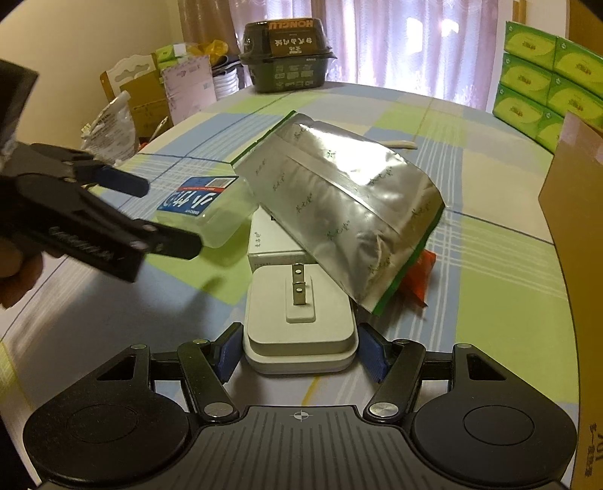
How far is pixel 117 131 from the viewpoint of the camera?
88.1 cm

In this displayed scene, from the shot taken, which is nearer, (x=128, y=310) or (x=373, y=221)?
(x=373, y=221)

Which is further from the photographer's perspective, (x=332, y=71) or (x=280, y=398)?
(x=332, y=71)

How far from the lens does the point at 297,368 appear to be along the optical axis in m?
0.14

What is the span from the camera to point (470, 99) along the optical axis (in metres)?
1.07

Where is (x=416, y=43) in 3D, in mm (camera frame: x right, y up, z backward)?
(577, 1078, -1000)

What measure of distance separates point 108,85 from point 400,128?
53.90 inches

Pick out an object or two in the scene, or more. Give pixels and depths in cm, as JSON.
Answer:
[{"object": "white carton", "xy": [275, 245], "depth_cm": 19.3}, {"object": "silver foil pouch", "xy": [339, 210], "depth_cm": 15.7}, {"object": "floss box", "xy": [196, 200], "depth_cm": 20.2}, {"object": "white plug-in charger", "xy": [299, 328], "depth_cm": 13.0}, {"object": "orange packet", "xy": [421, 277], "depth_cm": 17.3}]

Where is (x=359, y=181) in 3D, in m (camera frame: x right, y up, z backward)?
(0.034, 0.045, -0.155)

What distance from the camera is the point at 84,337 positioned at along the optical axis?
6.78 inches

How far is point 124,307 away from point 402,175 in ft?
0.72

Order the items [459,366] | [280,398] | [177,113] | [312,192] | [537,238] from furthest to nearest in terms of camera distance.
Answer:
[177,113] > [537,238] > [312,192] > [280,398] > [459,366]

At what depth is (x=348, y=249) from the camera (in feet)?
0.50

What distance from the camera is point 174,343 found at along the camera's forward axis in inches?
6.76

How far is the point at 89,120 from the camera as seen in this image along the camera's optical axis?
1.17 metres

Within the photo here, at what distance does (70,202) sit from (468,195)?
34.2cm

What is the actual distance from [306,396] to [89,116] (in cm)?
185.9

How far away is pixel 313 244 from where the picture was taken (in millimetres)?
170
